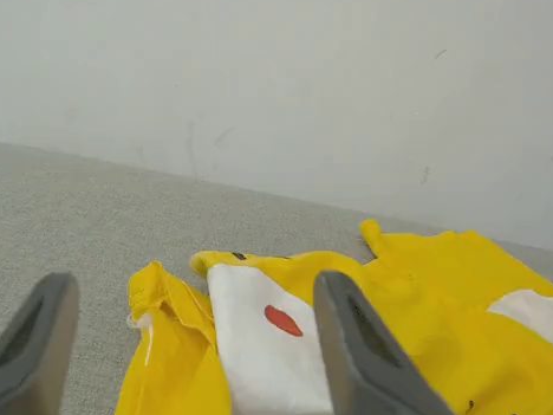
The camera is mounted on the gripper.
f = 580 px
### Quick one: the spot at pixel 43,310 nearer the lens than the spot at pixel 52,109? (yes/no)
Yes

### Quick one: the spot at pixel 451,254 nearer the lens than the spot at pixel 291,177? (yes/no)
Yes

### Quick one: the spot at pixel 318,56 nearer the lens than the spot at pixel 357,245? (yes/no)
No

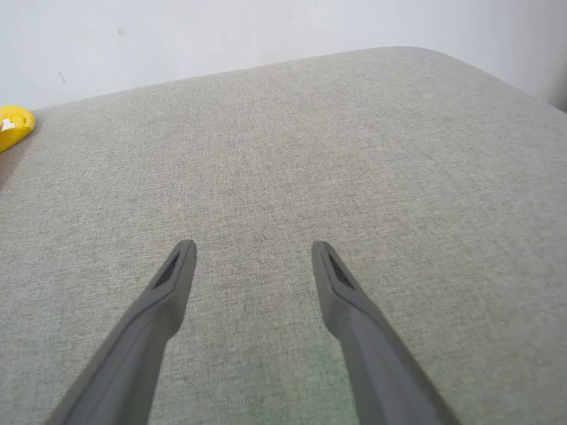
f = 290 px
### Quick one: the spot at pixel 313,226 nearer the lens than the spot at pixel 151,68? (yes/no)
Yes

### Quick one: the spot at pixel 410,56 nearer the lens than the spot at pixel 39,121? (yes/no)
No

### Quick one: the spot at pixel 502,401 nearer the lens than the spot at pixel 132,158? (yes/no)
Yes

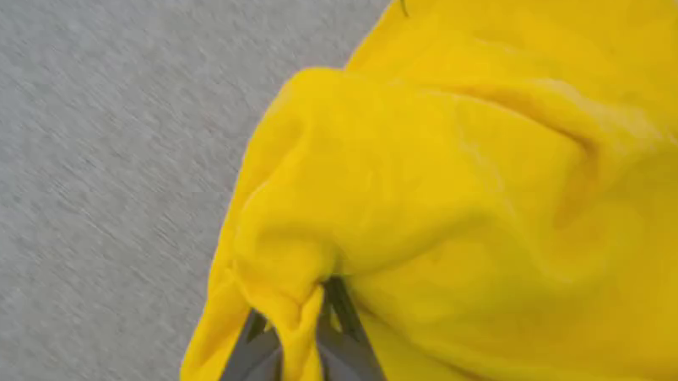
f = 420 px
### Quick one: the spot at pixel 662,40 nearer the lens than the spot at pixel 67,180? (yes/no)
No

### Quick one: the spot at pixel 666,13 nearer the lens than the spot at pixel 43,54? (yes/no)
No

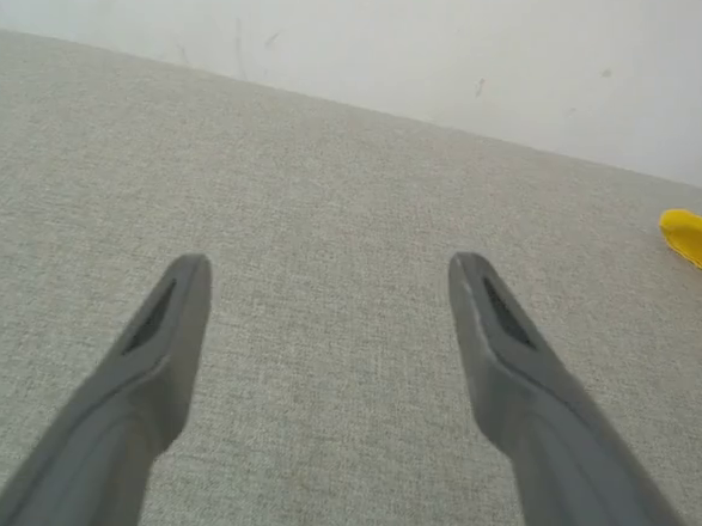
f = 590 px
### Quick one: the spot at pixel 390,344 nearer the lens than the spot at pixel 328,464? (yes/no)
No

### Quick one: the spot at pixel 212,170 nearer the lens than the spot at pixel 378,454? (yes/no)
No

